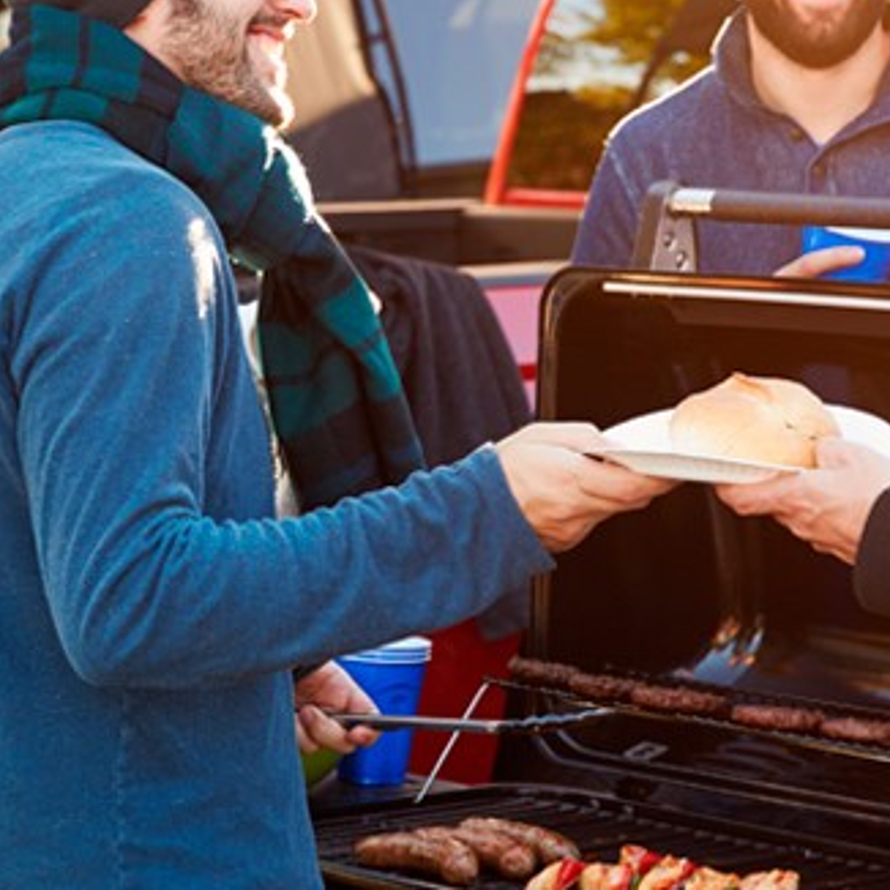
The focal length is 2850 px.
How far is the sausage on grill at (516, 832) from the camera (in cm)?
318.9
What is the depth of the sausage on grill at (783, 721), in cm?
316.4
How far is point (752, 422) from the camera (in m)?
2.699
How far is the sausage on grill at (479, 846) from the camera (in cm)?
314.8
